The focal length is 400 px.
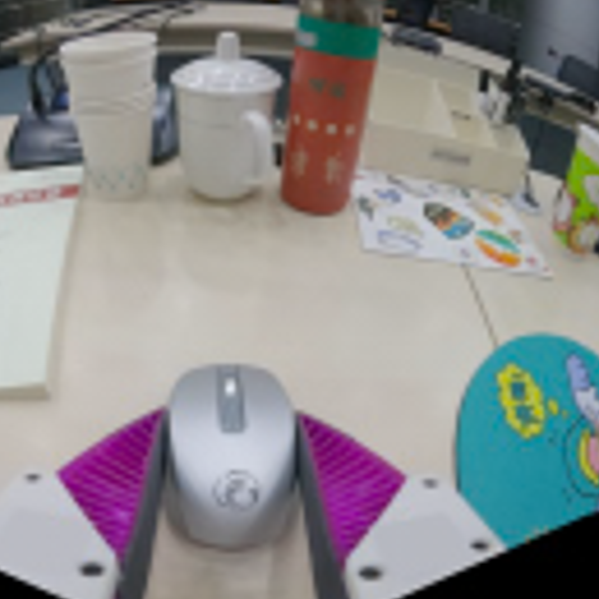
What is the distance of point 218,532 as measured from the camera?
133mm

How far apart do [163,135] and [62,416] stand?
0.311 metres

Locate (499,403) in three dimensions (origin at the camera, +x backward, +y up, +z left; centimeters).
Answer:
(-23.5, -6.9, -13.4)

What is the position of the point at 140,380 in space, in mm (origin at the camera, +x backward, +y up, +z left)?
(-213, -47, 88)

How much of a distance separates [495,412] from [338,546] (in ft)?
0.615

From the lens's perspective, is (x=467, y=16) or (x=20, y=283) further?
(x=467, y=16)

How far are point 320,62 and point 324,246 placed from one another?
144mm

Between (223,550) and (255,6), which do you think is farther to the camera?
(255,6)

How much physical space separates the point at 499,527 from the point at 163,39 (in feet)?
5.136

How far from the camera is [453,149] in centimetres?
40.9

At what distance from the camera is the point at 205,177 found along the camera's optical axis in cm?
31.6

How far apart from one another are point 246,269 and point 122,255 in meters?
0.095

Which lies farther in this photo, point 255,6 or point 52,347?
point 255,6

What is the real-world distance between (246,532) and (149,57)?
12.25 inches

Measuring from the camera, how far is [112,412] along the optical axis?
0.195 m

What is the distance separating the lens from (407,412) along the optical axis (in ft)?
0.747

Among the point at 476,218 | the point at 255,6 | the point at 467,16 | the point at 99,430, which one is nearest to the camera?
the point at 99,430

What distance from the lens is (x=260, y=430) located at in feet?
0.477

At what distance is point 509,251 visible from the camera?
1.194ft

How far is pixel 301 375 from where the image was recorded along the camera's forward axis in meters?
0.236

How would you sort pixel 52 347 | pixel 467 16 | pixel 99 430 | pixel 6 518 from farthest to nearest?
pixel 467 16 > pixel 52 347 > pixel 99 430 > pixel 6 518

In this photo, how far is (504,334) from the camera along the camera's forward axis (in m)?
0.285

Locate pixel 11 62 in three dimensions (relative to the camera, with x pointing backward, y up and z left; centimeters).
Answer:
(-333.5, 290.5, 342.4)
